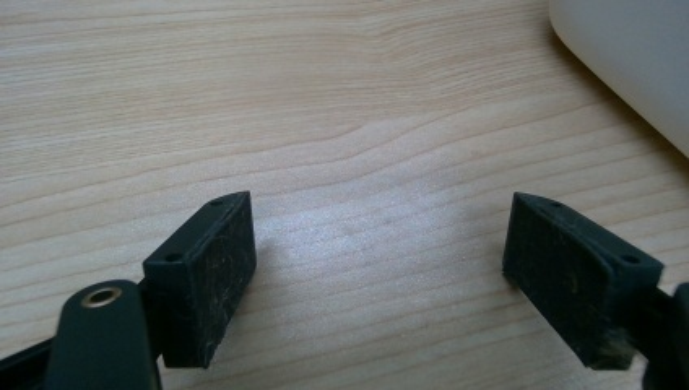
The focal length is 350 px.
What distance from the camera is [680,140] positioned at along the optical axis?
135 millimetres

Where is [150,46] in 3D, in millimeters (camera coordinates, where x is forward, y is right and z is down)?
(165, -91, -70)

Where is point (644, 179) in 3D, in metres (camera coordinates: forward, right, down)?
(0.143, 0.124, -0.006)

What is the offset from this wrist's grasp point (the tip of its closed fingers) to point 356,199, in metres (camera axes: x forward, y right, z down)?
(0.023, -0.005, -0.005)

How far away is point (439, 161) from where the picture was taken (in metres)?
0.144

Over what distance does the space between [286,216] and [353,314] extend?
0.042 meters

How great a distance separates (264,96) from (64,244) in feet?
0.304

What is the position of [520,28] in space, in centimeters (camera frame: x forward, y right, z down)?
(18.3, 9.3, -8.7)

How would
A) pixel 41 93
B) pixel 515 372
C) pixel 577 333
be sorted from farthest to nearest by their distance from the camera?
1. pixel 41 93
2. pixel 515 372
3. pixel 577 333

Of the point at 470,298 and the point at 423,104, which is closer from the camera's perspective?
the point at 470,298

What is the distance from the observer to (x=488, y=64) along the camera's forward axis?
0.557ft

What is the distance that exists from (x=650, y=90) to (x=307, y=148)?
0.136 meters

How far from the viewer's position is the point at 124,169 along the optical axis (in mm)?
134

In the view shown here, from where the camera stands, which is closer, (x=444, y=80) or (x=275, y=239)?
(x=275, y=239)

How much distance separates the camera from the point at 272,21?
176 millimetres

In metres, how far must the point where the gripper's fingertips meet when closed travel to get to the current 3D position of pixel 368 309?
0.032

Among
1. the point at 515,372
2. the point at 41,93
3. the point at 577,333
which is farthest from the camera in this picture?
the point at 41,93

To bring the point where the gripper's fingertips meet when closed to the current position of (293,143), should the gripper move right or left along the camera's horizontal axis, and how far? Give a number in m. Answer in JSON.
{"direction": "left", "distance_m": 0.031}

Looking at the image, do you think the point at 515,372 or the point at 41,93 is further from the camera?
the point at 41,93

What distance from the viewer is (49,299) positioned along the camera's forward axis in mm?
112

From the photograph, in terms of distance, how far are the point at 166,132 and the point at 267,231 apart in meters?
0.061

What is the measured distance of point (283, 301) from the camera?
0.118m

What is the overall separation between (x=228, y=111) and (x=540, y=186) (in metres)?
0.133

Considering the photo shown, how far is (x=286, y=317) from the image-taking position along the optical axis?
115 millimetres

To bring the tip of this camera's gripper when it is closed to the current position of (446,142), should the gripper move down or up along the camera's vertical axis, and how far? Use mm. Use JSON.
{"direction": "up", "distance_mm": 29}

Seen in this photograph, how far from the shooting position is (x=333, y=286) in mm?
120

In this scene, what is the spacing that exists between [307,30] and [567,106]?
5.04 inches
